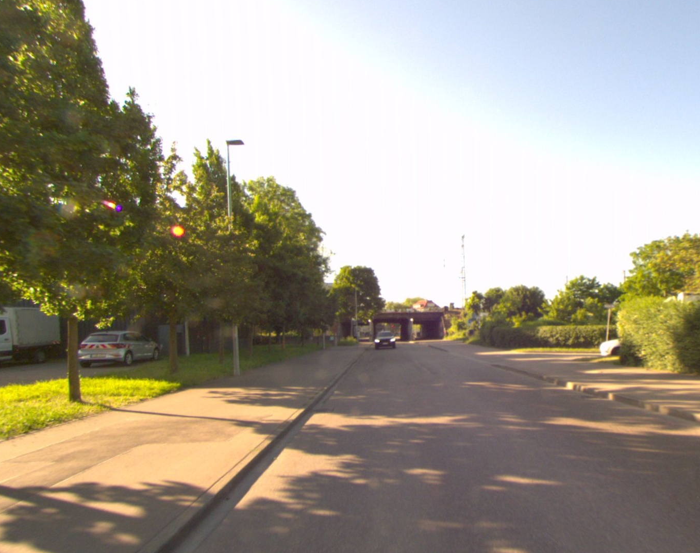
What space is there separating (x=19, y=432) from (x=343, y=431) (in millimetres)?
5155

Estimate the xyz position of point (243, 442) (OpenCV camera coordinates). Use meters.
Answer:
(-1.56, 2.60, 7.53)

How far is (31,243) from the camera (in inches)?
252

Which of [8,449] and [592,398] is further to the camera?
[592,398]

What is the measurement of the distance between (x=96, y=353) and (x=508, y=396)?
1692cm

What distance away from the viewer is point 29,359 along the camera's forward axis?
2458 cm

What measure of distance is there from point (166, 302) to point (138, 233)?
915 centimetres

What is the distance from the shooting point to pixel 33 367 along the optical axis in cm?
2389

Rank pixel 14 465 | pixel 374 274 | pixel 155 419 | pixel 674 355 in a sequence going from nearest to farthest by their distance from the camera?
pixel 14 465 < pixel 155 419 < pixel 674 355 < pixel 374 274

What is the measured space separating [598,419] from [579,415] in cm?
40

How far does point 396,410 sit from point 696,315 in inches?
334

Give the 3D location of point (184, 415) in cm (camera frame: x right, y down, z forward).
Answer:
(-322, 291, 1031)

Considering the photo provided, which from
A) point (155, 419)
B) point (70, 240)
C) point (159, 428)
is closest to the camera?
point (70, 240)

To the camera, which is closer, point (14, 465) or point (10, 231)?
point (10, 231)

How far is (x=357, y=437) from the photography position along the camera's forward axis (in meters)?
7.63

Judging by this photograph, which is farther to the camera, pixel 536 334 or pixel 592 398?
pixel 536 334

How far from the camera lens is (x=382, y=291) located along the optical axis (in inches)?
2967

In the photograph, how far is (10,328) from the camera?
75.7 ft

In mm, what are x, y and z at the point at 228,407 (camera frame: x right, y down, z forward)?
(-2567, 3014, 11103)

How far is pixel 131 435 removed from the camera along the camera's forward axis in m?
8.43

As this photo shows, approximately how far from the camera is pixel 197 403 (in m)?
12.0

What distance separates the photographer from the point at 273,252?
83.4 feet

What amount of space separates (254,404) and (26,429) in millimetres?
4056
